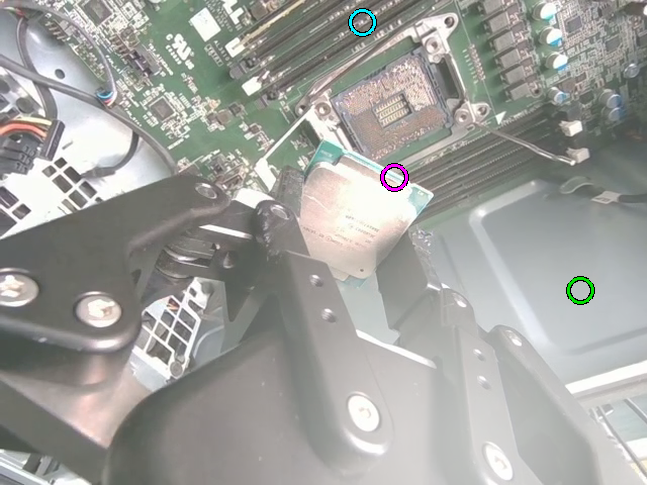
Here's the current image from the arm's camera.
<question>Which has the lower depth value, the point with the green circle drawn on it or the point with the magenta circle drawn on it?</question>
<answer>the point with the magenta circle drawn on it</answer>
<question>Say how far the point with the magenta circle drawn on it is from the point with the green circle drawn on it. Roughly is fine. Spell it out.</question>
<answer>thirteen centimetres</answer>
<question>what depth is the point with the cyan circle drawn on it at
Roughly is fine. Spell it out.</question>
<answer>twenty-one centimetres</answer>
